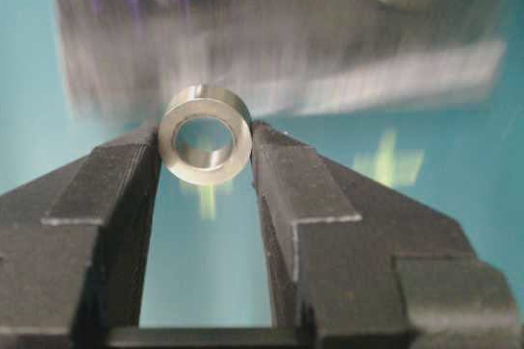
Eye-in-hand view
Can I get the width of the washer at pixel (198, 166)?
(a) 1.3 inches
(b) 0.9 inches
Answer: (b) 0.9 inches
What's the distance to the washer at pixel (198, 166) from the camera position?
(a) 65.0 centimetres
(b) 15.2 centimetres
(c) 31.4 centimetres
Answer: (b) 15.2 centimetres
